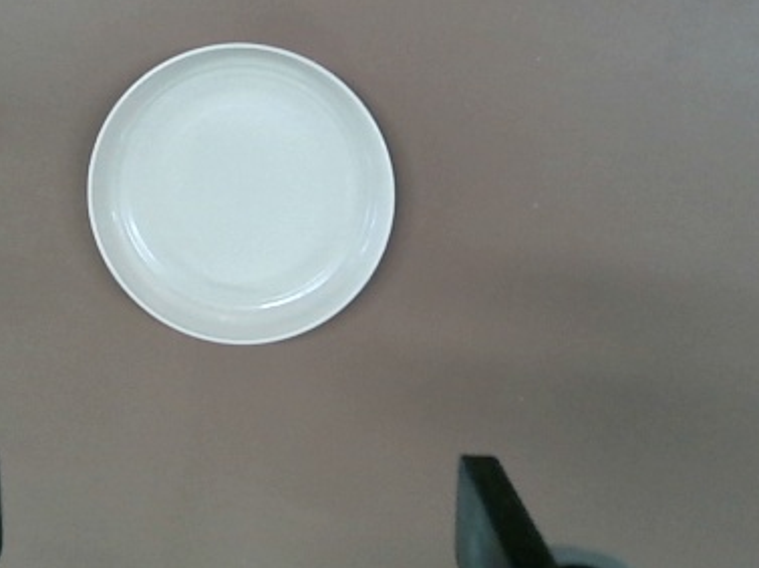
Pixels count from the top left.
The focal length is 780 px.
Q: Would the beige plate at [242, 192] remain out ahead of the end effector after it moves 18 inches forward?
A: No.
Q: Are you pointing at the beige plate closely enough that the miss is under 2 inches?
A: Yes.
